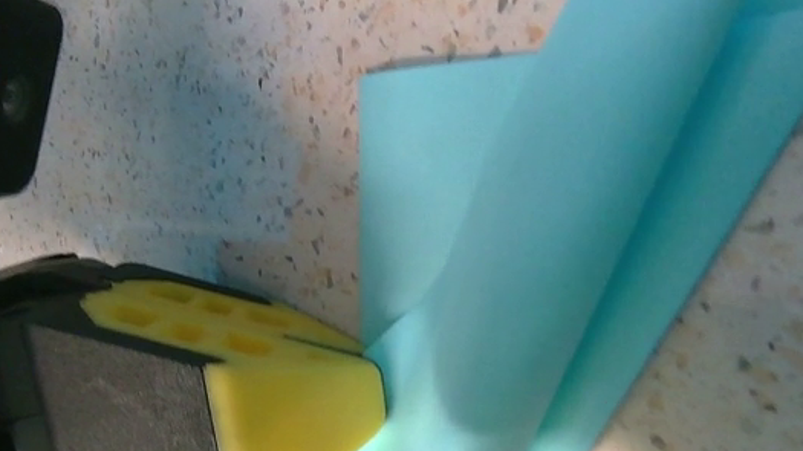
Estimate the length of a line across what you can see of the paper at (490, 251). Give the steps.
Actual size: about 6.6 cm
Edge pixels: (362, 169), (647, 352)
Size in the image = sqrt((647 - 362)^2 + (352 - 169)^2) = 339 px
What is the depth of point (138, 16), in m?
0.185
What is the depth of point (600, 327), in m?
0.099
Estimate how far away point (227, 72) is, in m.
0.159
